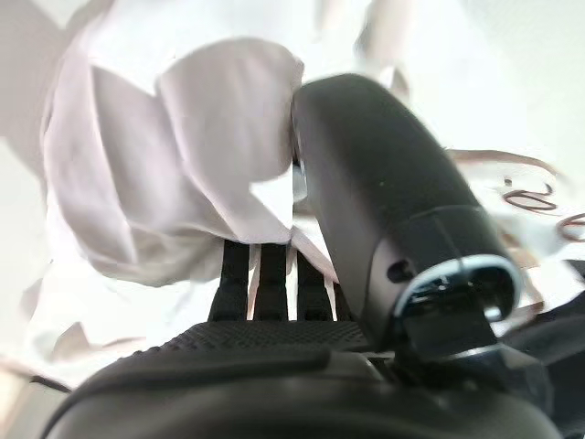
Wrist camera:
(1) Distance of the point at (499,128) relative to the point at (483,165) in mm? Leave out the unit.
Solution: 18
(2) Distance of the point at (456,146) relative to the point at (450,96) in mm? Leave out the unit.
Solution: 24
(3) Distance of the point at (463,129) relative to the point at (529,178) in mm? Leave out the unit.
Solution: 43
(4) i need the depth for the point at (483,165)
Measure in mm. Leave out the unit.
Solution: 138
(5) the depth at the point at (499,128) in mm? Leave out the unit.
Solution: 132
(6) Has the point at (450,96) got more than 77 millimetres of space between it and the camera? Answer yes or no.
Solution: Yes
